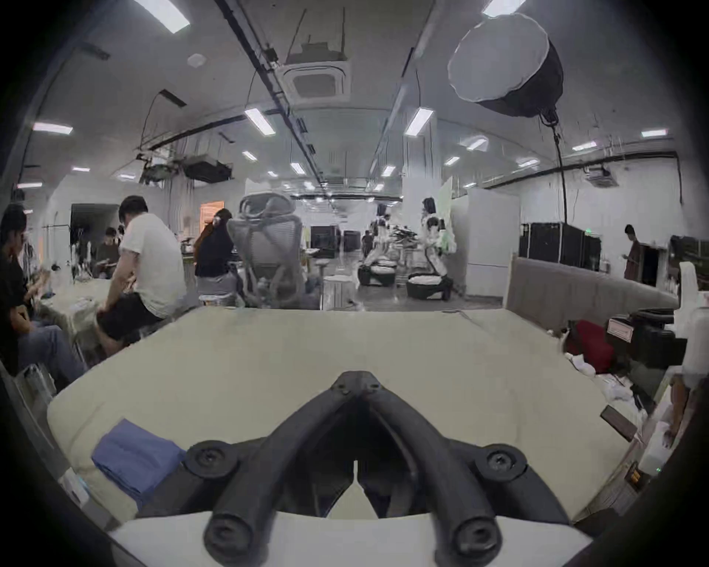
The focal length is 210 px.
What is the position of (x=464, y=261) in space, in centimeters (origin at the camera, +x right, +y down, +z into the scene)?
(175.6, -36.0, 308.7)

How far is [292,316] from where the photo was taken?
3.410 ft

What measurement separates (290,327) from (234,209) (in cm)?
652.0

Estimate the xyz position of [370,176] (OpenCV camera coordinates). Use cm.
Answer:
(57.8, -414.5, 741.7)

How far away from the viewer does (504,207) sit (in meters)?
2.653

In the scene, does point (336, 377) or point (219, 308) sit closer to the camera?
point (336, 377)

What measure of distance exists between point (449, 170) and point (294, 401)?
7.946 m

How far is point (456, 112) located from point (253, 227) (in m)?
6.870

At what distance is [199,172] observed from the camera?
15.413ft

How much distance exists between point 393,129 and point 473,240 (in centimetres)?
504.3

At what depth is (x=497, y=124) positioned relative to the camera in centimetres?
432.7

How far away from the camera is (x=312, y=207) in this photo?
7320 millimetres

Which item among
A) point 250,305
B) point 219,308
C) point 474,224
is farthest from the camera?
point 474,224

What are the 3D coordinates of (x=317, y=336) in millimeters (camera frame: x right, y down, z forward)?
(-154, 214, 834)

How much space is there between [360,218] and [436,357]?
724.0 cm

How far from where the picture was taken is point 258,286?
1.203 m

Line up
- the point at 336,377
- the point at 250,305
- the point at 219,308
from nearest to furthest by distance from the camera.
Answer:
the point at 336,377 → the point at 219,308 → the point at 250,305

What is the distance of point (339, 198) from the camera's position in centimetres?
742.8

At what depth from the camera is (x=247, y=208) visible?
1.070 metres

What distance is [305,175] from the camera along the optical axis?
276.81 inches

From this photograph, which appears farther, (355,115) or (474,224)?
(355,115)

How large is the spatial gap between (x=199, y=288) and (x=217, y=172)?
19.601 ft
